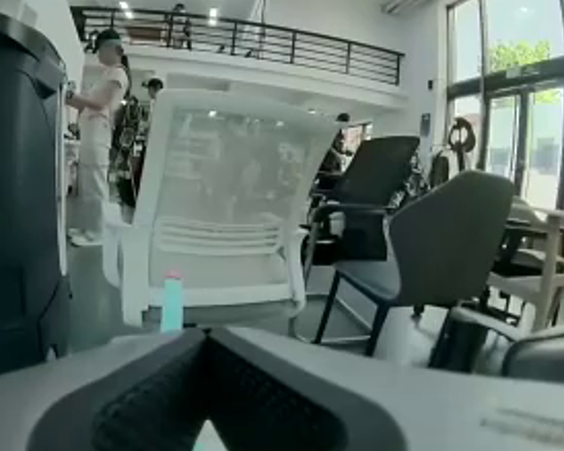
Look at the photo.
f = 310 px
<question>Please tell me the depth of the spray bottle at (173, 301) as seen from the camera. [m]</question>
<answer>Around 0.208 m</answer>
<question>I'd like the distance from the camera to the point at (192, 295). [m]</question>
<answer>Around 0.674 m</answer>
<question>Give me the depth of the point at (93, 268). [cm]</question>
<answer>Around 165.1 cm</answer>
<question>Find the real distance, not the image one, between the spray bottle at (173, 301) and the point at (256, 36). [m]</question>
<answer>Around 5.753 m</answer>
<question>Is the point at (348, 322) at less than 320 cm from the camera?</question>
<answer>Yes</answer>
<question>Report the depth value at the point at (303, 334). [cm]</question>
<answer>Around 139.3 cm</answer>
